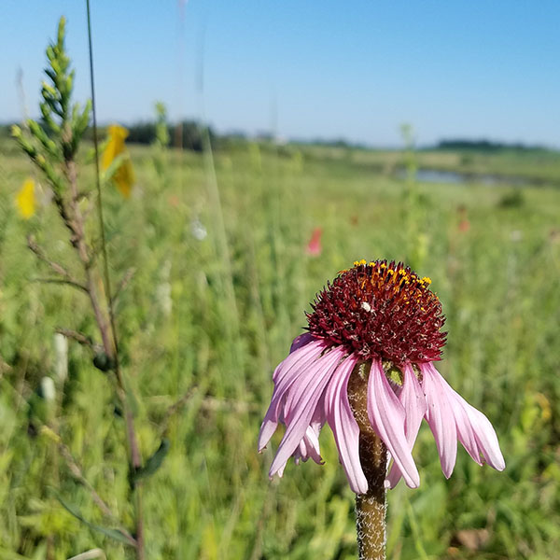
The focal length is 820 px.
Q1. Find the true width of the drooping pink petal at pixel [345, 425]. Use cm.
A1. ~0.5 cm.

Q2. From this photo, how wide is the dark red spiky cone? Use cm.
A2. ~3.1 cm.

